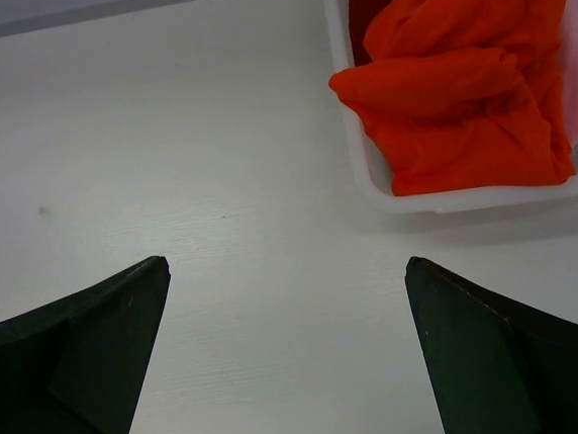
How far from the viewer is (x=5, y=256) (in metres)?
0.47

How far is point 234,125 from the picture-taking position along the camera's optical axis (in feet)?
1.56

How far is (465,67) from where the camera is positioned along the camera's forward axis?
10.88 inches

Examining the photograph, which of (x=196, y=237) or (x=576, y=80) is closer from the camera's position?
(x=576, y=80)

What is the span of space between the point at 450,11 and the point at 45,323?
0.30 meters

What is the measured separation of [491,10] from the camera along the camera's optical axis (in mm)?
271

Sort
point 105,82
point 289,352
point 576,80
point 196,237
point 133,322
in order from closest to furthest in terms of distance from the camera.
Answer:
point 133,322 → point 576,80 → point 289,352 → point 196,237 → point 105,82

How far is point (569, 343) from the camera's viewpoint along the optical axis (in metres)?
0.07

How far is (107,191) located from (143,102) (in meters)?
0.12

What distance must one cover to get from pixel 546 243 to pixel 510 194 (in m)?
0.13

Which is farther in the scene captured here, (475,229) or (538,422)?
(475,229)

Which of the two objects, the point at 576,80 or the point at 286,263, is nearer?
the point at 576,80

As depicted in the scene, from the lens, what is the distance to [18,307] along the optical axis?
0.46 metres

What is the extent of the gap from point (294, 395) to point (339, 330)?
0.08 m

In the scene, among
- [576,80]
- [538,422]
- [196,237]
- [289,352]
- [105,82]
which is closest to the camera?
[538,422]

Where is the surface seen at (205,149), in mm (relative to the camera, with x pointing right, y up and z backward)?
(-99, 81, -472)

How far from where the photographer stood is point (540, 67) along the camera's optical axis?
0.29 metres

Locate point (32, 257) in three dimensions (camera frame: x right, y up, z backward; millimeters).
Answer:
(-305, -48, -467)

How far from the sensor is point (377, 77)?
317 millimetres

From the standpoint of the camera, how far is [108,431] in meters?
0.10

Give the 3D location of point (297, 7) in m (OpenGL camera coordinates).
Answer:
(0.011, 0.265, -0.497)

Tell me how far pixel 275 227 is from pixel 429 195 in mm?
177

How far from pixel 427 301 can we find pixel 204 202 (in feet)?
1.20
